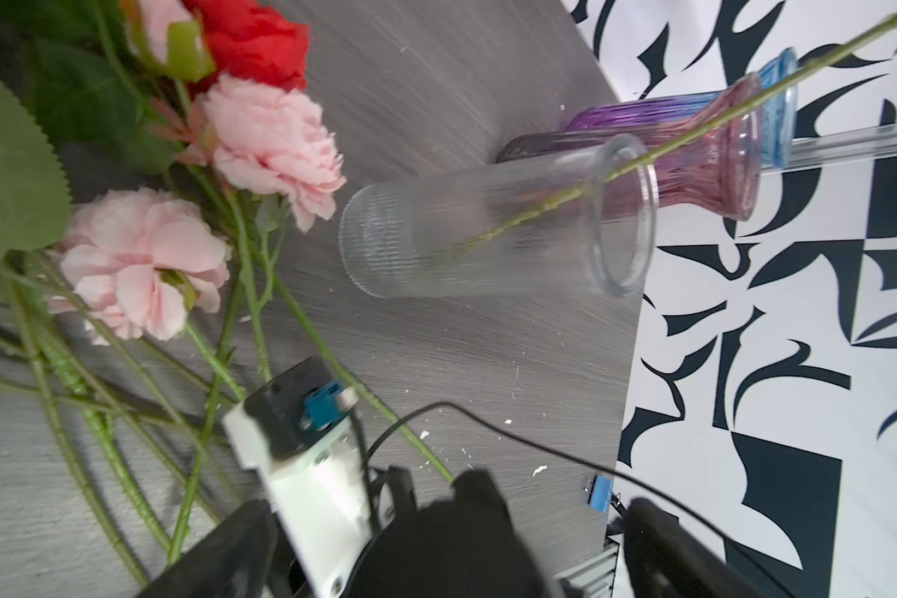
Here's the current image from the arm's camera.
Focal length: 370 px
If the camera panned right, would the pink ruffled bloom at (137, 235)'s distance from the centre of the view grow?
Yes
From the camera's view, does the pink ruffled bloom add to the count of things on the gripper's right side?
No
